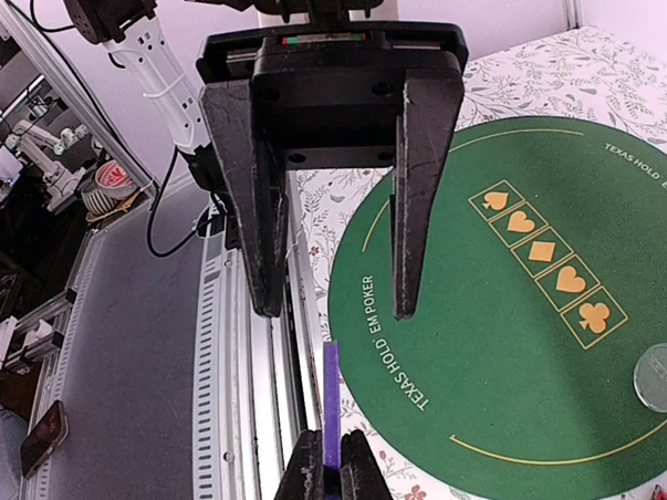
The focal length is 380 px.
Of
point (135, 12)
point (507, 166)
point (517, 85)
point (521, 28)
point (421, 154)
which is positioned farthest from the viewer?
point (521, 28)

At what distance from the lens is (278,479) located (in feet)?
1.028

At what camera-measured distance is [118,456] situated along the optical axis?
0.393m

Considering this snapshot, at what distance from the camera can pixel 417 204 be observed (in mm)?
112

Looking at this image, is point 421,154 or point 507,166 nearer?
point 421,154

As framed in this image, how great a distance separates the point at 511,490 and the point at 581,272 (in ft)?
0.702

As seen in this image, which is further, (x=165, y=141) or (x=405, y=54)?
(x=165, y=141)

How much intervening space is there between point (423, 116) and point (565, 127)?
1.498ft

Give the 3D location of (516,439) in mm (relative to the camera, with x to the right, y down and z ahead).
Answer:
(150, 155, 258)

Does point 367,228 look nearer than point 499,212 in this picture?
No

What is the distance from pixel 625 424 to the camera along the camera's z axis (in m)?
0.221

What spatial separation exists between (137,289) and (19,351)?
16.01 inches

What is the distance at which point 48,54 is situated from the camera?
0.507 metres

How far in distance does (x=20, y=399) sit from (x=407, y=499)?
39.20 inches

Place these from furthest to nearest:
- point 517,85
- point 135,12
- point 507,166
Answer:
point 517,85
point 507,166
point 135,12

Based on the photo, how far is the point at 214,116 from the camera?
0.113m

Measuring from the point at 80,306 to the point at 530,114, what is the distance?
89.0cm

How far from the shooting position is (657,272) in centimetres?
27.7

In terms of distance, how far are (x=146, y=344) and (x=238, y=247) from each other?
20.4 centimetres

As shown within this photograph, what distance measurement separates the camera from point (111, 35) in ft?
1.030

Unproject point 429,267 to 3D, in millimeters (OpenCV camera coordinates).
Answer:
(103, 18, 397)

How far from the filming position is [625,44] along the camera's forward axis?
49.8cm

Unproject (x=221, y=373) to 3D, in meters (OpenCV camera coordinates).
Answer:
(-0.132, 0.146, 0.416)
